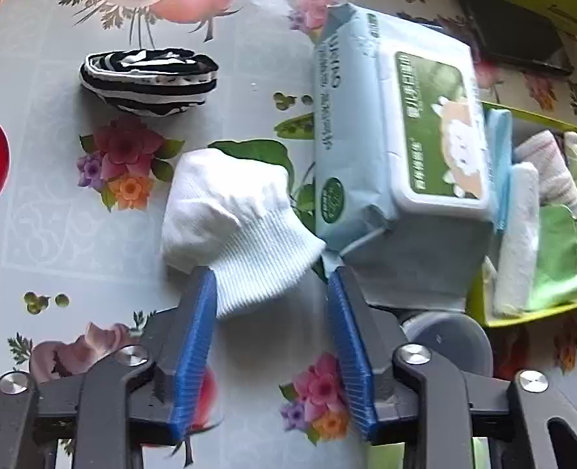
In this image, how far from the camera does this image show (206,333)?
0.10m

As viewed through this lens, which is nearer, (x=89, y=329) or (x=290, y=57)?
(x=89, y=329)

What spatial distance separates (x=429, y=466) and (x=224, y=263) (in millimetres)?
145

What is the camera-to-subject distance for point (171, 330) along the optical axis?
93 millimetres

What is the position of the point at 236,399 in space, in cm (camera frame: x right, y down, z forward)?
(-2.7, 9.2, 20.9)

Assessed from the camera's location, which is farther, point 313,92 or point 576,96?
point 576,96

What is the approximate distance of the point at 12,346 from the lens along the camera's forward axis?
0.17 meters

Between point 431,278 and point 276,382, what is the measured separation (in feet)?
0.34

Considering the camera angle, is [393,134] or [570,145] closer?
[393,134]

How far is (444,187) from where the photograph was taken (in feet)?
0.61

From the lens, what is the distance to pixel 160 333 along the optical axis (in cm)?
9.1

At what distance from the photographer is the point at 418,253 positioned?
0.681 ft

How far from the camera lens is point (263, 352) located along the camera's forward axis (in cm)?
21.7

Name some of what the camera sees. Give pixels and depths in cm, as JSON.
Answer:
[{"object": "black-and-white striped rolled cloth", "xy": [148, 80], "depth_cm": 17.9}, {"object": "white ribbed knitted sock", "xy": [234, 228], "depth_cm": 18.8}]

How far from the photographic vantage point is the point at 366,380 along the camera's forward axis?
0.259 feet

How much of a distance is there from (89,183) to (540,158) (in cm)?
30.6

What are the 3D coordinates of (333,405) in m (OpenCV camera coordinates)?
(0.027, 0.103, 0.225)

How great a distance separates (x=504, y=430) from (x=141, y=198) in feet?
0.64
